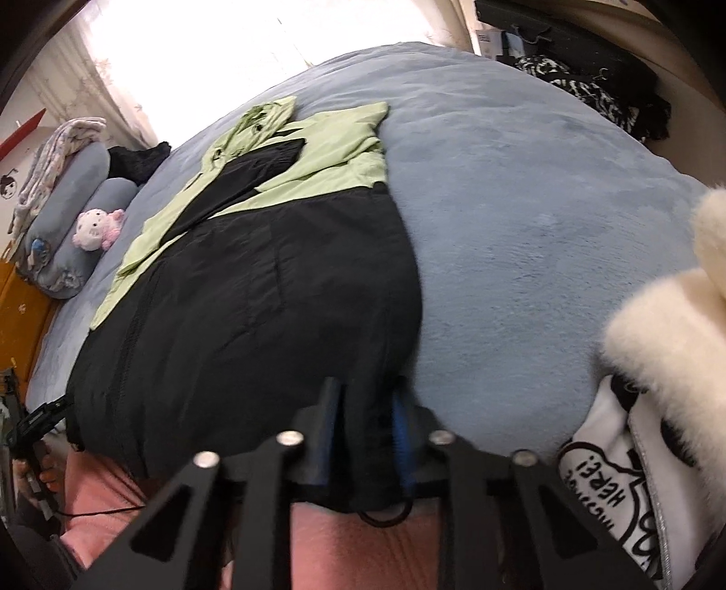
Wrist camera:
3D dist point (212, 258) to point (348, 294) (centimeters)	18.3
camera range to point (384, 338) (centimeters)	13.0
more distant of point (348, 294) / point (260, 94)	point (260, 94)
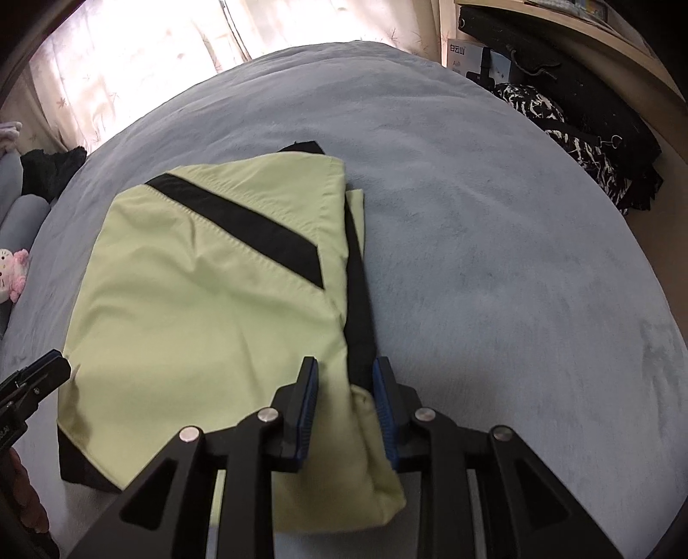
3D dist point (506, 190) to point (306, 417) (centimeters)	24.8
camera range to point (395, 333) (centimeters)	15.5
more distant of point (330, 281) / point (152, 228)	point (152, 228)
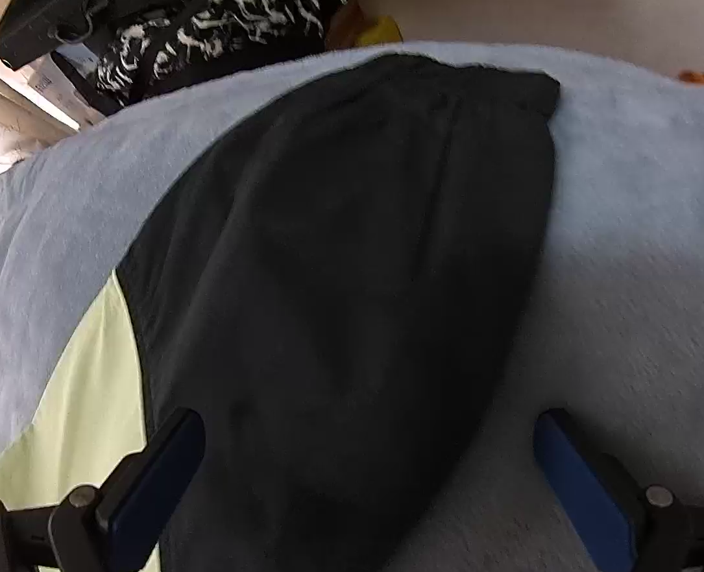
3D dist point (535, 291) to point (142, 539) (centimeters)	12.2
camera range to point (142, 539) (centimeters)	6.6
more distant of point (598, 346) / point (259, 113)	point (259, 113)
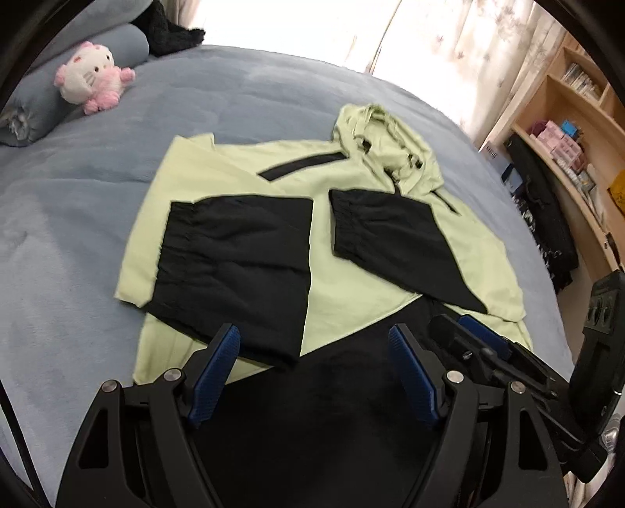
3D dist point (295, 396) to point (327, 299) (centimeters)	9.5
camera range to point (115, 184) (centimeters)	22.9
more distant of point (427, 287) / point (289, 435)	point (427, 287)
